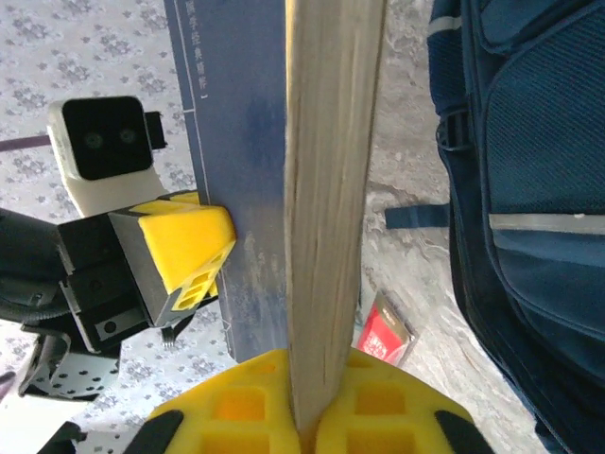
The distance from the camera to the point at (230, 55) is 119 mm.
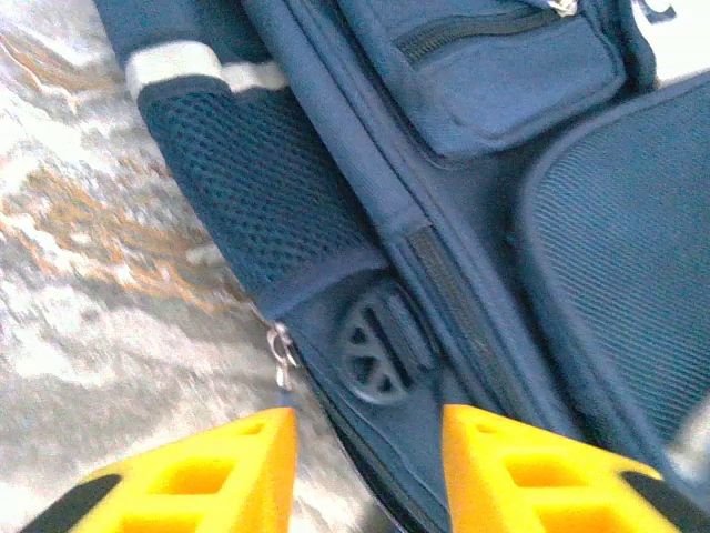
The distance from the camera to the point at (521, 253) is 134 mm.
